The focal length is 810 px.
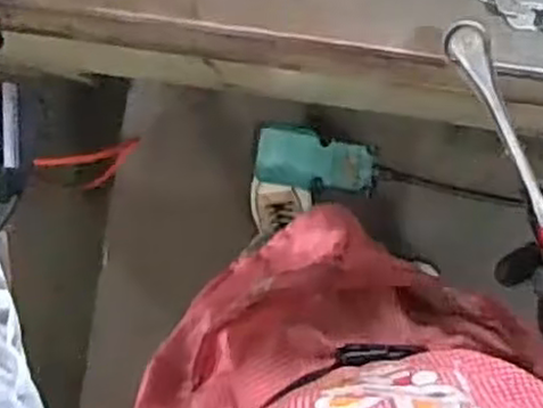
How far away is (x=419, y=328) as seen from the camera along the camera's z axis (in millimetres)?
515

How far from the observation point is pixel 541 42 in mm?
536

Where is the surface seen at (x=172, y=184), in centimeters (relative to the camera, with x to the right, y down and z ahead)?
(-18.0, -3.8, 149.5)

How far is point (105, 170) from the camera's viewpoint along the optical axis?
4.984 feet

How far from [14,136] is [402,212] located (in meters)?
0.999

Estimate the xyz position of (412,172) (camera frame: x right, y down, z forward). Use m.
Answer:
(0.250, -0.056, 1.413)

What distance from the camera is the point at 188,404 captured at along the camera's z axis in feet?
1.895

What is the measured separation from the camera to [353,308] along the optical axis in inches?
21.46

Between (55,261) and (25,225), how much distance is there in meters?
0.092

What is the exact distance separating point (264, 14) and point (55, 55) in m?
0.710

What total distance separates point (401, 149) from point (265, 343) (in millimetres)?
930

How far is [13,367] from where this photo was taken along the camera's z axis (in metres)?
0.446

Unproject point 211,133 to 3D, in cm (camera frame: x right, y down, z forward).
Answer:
(-11.0, -13.0, 148.9)

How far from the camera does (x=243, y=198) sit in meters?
1.505

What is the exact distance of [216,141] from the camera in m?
1.492

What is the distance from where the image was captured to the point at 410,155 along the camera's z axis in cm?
140.8

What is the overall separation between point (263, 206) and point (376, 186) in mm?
198
